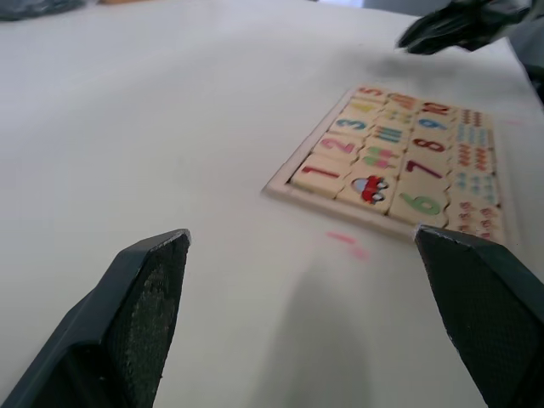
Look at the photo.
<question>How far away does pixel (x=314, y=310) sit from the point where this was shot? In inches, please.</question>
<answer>5.1</answer>
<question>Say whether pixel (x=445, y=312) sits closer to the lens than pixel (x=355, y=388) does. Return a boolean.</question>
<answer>True</answer>
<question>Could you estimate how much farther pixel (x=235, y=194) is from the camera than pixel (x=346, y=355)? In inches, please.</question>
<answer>2.5</answer>
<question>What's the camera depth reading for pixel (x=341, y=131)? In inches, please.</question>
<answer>9.5</answer>
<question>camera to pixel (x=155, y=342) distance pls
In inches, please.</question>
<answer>2.9</answer>
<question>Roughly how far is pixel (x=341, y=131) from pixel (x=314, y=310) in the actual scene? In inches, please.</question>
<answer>5.9</answer>
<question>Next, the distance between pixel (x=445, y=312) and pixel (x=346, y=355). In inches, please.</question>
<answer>1.7</answer>
